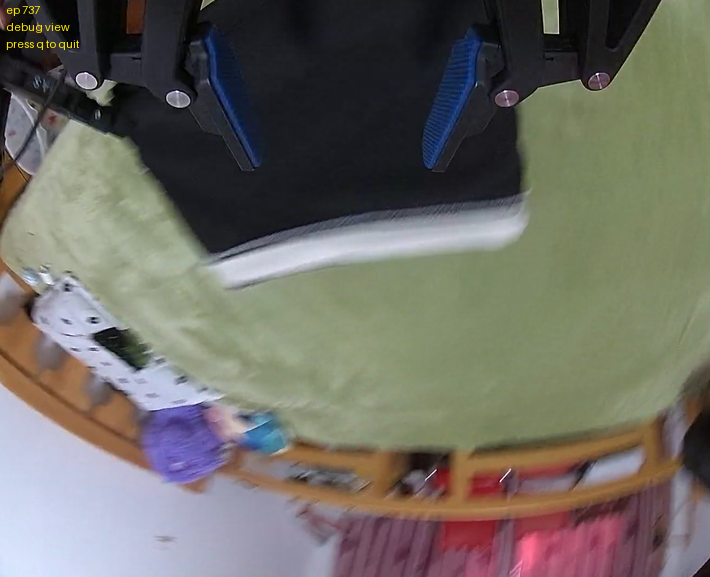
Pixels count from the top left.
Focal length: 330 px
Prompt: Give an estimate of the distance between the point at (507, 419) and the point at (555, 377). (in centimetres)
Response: It's about 24.0 centimeters.

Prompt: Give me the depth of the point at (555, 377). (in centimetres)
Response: I'd estimate 56.8 centimeters.

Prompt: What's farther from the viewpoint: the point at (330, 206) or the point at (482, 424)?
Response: the point at (482, 424)

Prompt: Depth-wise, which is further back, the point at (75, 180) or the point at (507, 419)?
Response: The farther one is the point at (507, 419).

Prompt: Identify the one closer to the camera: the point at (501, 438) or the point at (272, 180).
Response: That's the point at (272, 180).

